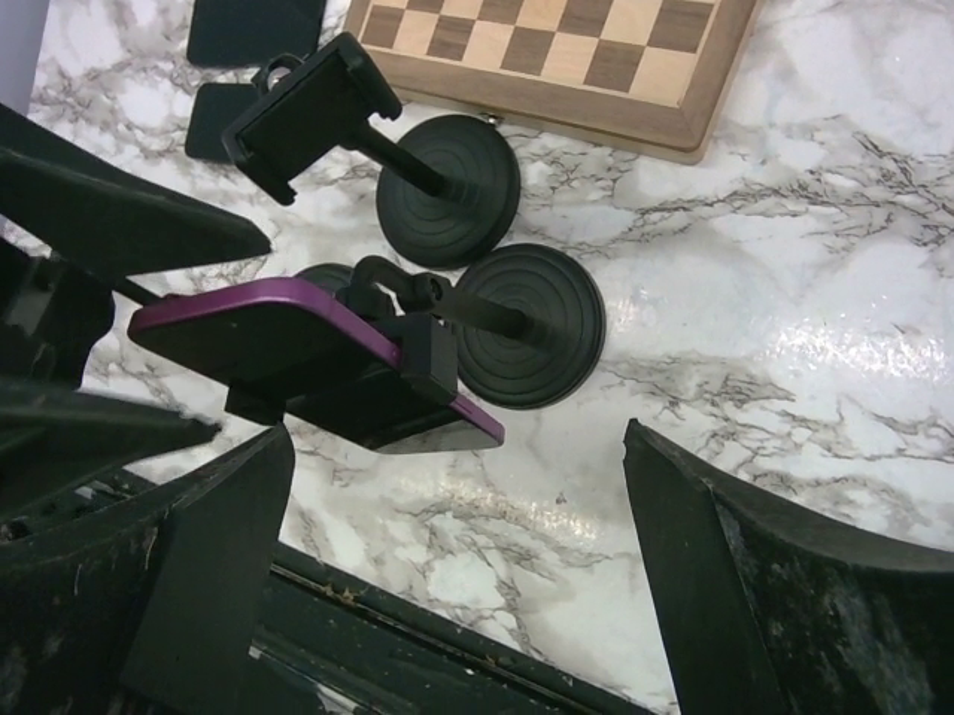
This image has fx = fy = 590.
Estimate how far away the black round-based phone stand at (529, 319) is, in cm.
39.8
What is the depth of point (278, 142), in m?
0.26
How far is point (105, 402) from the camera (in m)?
0.14
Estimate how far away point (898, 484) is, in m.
0.31
